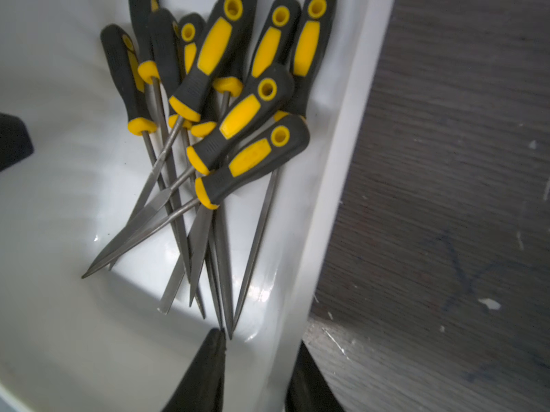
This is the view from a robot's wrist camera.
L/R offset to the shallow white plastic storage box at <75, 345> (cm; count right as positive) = -10
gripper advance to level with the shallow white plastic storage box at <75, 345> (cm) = 2
